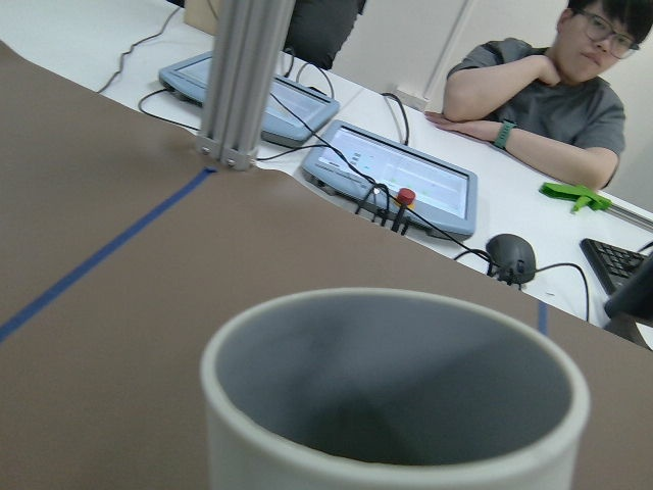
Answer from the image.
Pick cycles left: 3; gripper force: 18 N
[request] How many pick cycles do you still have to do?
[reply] I have 3 pick cycles left to do.
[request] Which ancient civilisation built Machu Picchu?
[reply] The Inca
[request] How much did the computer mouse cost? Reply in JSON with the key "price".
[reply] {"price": "can't tell from the photo"}
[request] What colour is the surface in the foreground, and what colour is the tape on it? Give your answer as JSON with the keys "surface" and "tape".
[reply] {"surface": "brown", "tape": "blue"}
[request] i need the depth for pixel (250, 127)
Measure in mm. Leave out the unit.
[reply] 511
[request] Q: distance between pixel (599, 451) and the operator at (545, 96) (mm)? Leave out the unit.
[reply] 1005
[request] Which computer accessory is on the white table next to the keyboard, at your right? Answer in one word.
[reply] Mouse
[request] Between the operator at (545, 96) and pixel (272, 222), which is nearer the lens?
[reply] pixel (272, 222)
